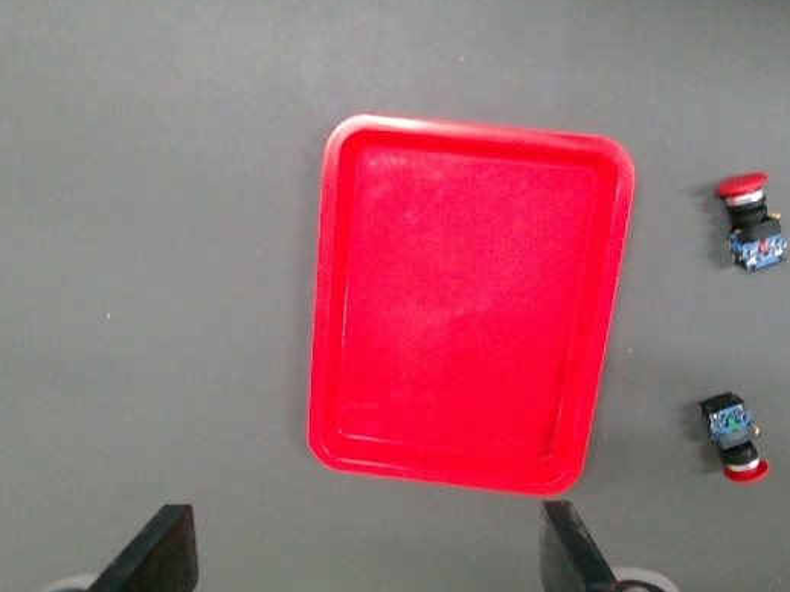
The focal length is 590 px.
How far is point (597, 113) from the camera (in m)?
0.506
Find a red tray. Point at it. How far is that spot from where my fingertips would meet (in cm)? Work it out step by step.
Where the fingertips would meet: pixel (370, 541), depth: about 16.4 cm
Red tray: pixel (472, 238), depth: about 53.9 cm
Ahead = object depth - fingertip depth = 53.9 - 16.4 = 37.5 cm
Right of the fingertips: about 6.9 cm
Down from the fingertips: about -13.4 cm
Straight-line distance = sqrt(ahead^2 + right^2 + down^2) = sqrt(37.5^2 + 6.9^2 + (-13.4)^2) = 40.4 cm
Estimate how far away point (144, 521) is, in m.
0.634
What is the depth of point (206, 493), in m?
0.621
